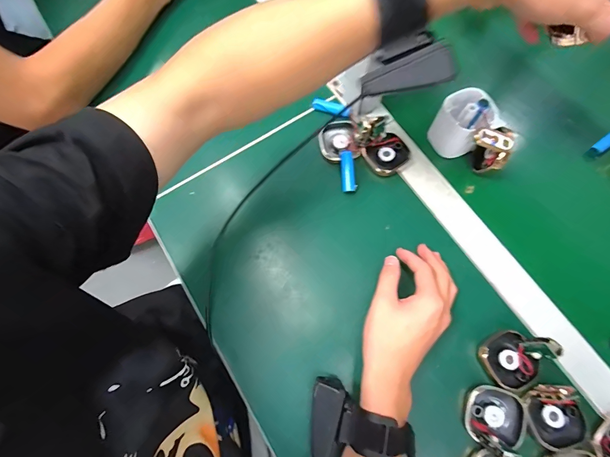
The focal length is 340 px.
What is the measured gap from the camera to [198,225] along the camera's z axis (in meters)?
0.437

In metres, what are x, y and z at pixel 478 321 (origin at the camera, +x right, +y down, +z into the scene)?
(0.212, 0.114, 0.411)

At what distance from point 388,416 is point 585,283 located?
66.6cm

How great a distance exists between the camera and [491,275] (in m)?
0.391

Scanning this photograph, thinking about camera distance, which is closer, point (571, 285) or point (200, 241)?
point (200, 241)

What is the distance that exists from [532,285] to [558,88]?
2.105ft

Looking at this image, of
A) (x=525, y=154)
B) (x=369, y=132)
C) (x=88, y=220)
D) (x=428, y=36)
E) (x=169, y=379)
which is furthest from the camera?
(x=525, y=154)

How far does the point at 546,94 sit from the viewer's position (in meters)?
0.799

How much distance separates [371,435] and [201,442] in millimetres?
167

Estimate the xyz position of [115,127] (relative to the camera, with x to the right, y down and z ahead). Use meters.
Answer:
(-0.116, -0.062, 0.206)

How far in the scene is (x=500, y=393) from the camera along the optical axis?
343mm

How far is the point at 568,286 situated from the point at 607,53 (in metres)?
0.495

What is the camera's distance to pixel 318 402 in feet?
1.039

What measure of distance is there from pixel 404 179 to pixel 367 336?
0.206m

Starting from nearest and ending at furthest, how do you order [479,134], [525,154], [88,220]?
1. [88,220]
2. [479,134]
3. [525,154]

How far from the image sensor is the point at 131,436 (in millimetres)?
263

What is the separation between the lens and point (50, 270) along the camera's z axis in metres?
0.184

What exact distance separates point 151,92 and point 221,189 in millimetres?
212

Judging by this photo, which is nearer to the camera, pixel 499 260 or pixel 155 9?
pixel 499 260

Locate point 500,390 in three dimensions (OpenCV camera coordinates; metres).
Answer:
(0.198, 0.165, 0.342)

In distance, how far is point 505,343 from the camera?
0.360 metres

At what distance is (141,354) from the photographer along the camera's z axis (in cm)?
25.8

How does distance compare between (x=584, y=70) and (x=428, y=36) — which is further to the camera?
(x=584, y=70)
